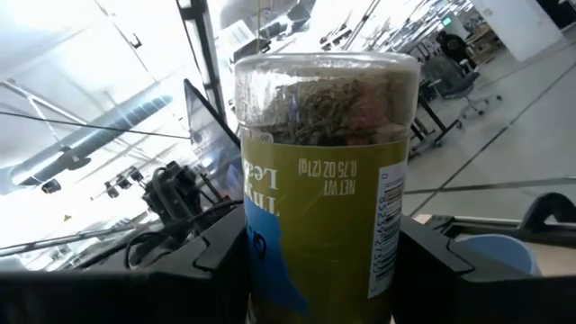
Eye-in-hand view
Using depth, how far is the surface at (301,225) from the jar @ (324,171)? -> Approximately 0.013 meters.
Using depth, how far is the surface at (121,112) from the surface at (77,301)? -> Approximately 3.749 meters.
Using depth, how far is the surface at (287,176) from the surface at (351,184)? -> Approximately 0.014 meters.
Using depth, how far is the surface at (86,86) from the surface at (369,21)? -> Approximately 4.226 meters.
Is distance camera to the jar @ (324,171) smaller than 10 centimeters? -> Yes.
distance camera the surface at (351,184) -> Approximately 0.062 meters.
